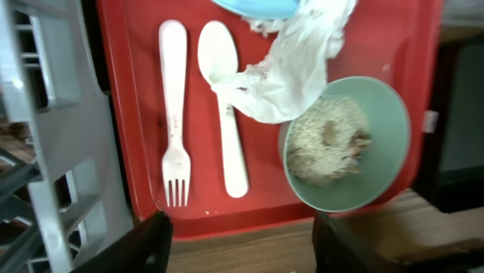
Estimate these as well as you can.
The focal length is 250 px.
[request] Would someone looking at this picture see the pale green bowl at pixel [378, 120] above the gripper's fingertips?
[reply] Yes.
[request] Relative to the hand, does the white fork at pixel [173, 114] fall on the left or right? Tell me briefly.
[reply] left
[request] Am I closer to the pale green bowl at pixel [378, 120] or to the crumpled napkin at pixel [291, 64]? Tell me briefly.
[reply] Looks like the crumpled napkin.
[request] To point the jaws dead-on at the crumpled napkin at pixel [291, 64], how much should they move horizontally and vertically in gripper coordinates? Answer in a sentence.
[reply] Move the gripper 35 mm right and 42 mm up.
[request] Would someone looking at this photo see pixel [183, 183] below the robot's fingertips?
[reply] No.
